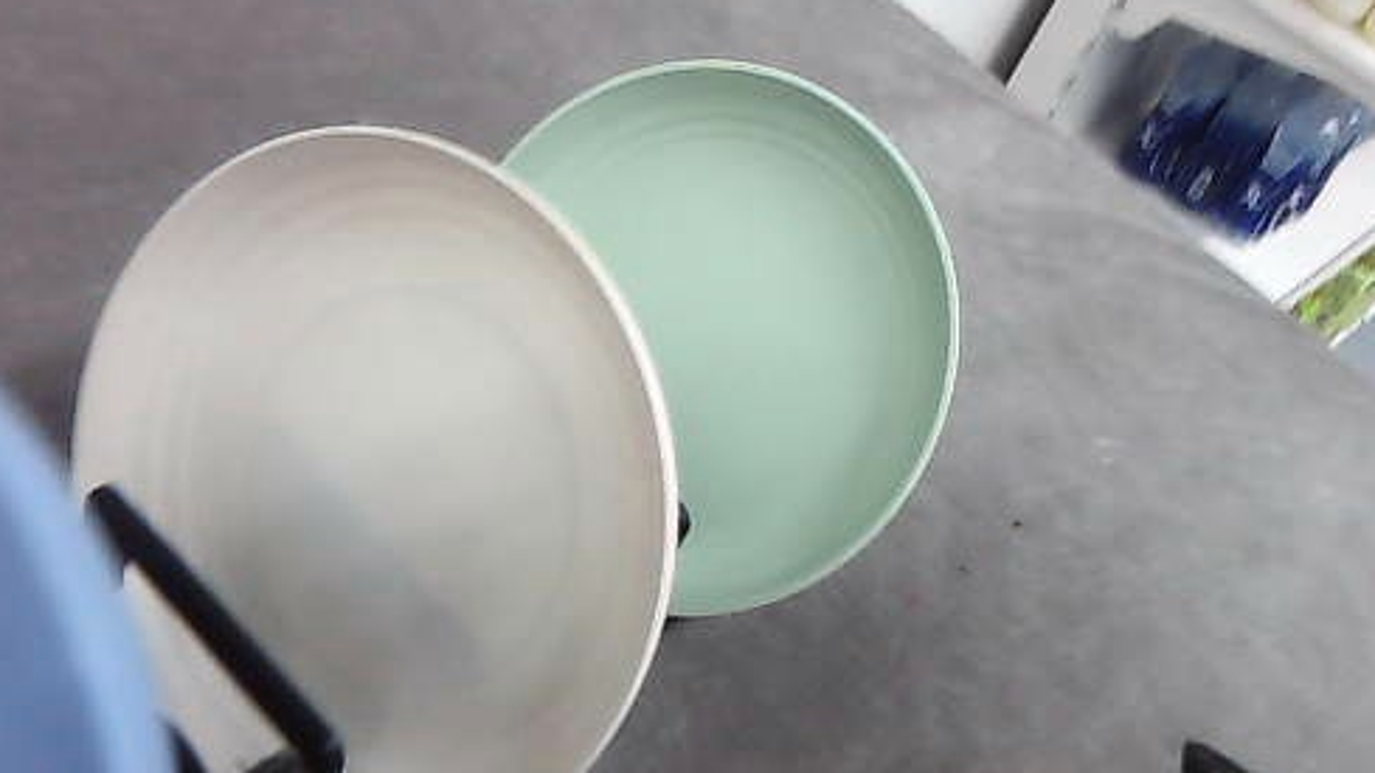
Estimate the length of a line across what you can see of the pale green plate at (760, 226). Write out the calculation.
True size ≈ 19.7 cm
Edges: (675, 66), (857, 553)
Size in pixels = √((857 - 675)² + (553 - 66)²) = 520 px
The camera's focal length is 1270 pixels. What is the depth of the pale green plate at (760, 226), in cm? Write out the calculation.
Depth = focal length × true size / size in pixels = 1270 × 19.7 / 520 = 48.1 cm
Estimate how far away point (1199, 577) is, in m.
0.655
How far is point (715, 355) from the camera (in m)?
0.494
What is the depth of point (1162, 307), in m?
0.836
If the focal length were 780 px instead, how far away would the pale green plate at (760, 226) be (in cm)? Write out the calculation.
Depth = focal length × true size / size in pixels = 780 × 19.7 / 520 = 29.6 cm
